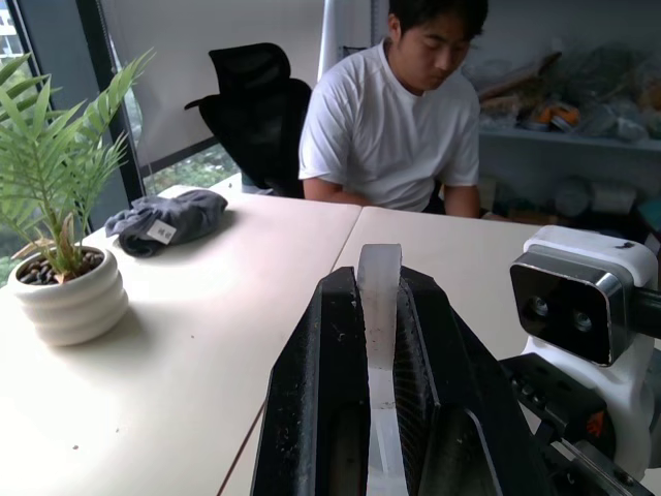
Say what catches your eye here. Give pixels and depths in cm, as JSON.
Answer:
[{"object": "person", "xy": [392, 113], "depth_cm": 95.8}]

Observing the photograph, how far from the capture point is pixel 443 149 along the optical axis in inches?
40.18

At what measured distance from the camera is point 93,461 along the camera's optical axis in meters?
0.308

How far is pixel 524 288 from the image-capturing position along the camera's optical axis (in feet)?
0.569

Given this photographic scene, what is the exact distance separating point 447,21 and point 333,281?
2.739 ft

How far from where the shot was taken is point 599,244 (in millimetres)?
153

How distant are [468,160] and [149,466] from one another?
3.263 ft

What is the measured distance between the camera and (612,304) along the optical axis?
0.144 m

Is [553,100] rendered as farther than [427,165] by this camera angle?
Yes

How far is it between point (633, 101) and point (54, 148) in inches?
63.66

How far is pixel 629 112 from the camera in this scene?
1.276m

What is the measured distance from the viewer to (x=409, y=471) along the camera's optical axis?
69 millimetres

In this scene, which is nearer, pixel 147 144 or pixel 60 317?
pixel 60 317

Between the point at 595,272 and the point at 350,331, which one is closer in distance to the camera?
the point at 350,331

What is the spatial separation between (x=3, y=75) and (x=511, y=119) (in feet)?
4.649

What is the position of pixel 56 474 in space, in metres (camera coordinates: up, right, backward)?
(-0.165, -0.203, -0.298)

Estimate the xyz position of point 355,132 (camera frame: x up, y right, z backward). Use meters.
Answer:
(0.281, 0.059, -0.959)

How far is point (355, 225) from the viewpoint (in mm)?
661
